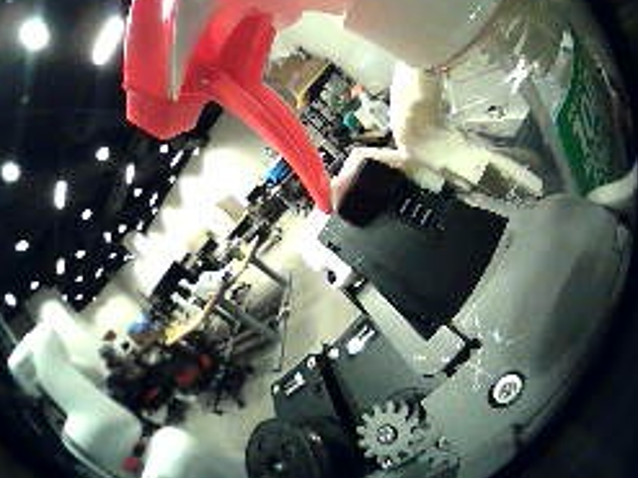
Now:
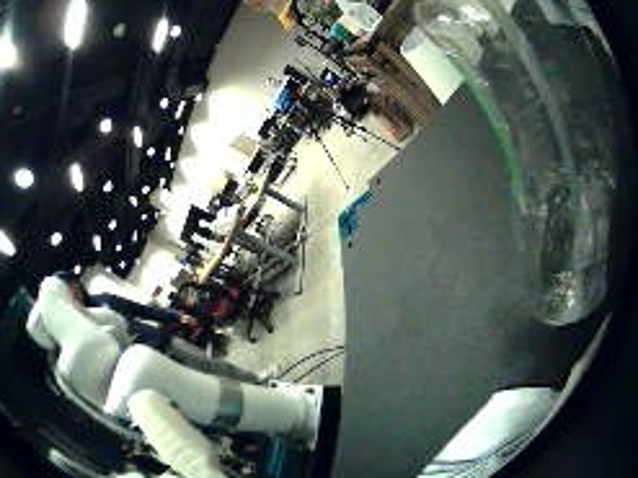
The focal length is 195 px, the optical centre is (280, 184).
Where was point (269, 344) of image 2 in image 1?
[238, 421]
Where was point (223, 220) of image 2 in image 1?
[206, 285]
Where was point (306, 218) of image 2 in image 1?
[289, 293]
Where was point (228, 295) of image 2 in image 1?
[198, 363]
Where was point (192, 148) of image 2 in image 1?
[178, 199]
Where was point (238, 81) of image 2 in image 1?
[239, 145]
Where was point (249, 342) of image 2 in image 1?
[213, 413]
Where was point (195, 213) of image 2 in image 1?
[176, 270]
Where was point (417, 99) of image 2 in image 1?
hidden
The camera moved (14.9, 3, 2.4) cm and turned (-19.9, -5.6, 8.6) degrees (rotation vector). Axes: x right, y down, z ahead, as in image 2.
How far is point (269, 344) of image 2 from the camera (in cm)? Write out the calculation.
Same point in image 1: (238, 421)
Lens distortion: too large to triangulate
Depth ~ 153.3 cm
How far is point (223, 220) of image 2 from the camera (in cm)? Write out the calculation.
Same point in image 1: (206, 285)
Lens distortion: too large to triangulate
Depth ~ 186.8 cm
